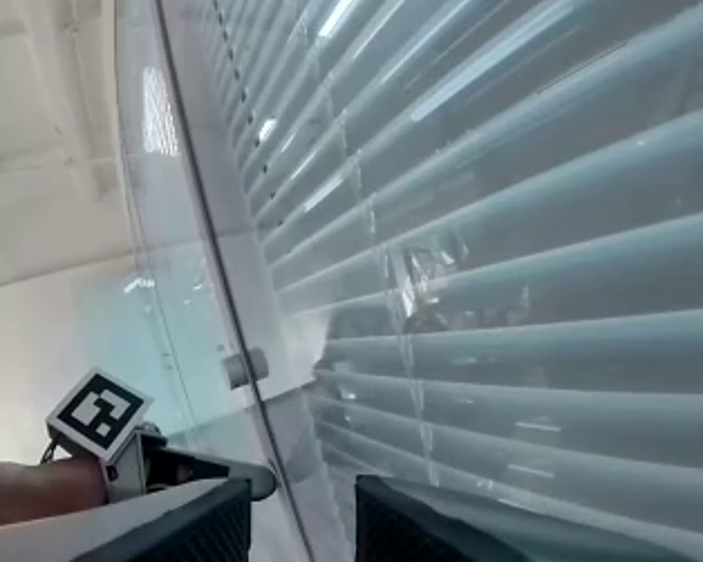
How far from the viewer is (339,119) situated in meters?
0.168

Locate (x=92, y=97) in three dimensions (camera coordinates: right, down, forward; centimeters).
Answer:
(-226.1, -173.8, 233.9)

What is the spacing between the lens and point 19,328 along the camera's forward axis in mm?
2897

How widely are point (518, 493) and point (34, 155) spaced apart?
4236 mm

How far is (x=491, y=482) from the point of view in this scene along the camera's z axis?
0.130m

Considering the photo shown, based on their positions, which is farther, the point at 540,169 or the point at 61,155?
the point at 61,155

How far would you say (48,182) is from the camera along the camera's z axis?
9.783ft

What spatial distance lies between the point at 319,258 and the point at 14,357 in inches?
189.92

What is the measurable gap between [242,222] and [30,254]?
4.865 meters

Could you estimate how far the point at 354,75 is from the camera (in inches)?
5.89

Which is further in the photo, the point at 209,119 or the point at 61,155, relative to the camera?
the point at 61,155

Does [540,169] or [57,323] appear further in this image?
[57,323]

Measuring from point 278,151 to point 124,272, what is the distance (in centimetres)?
451.7

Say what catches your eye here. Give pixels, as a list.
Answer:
- blinds [666, 193]

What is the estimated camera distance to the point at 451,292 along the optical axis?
13.5 cm

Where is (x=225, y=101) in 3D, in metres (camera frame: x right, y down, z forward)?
(-0.113, -0.170, 0.283)

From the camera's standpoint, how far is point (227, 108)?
0.281 meters

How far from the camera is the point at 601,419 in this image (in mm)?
90
